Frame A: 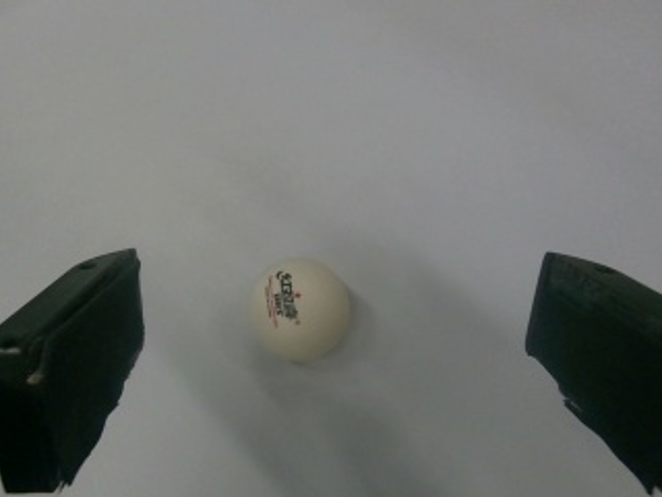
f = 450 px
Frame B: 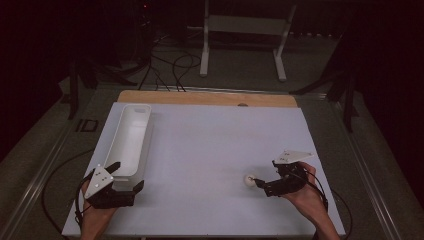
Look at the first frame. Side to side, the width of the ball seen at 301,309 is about thirty-seven millimetres.
